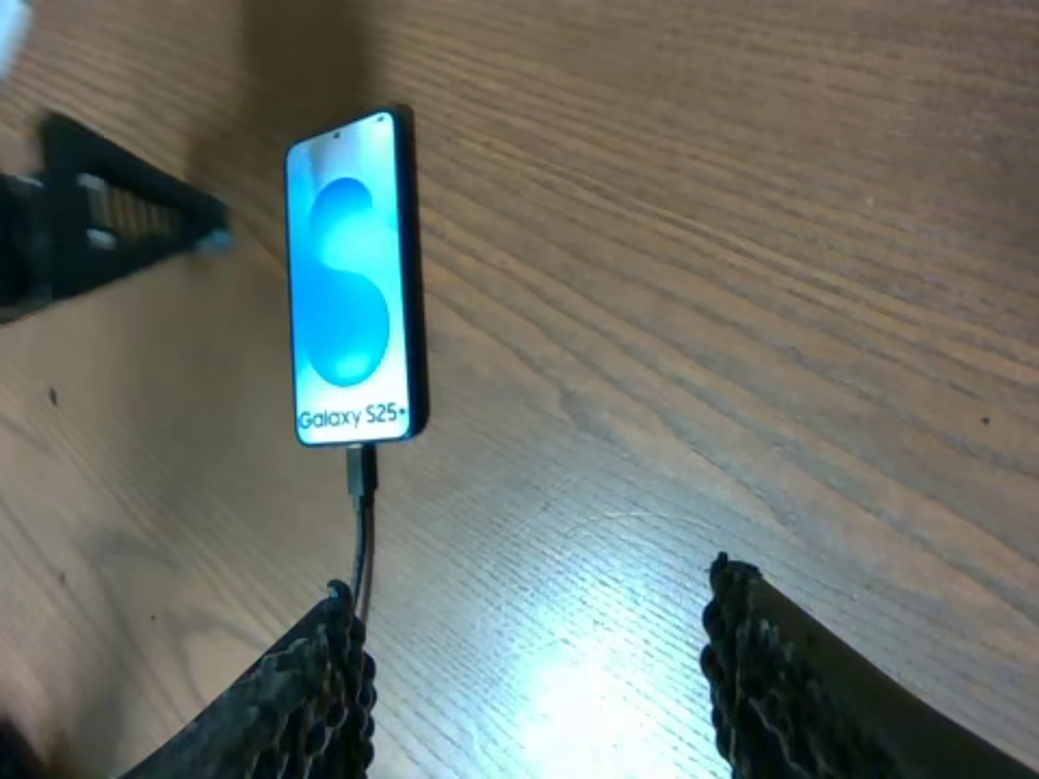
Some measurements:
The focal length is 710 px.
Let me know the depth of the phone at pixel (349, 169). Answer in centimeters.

34.0 cm.

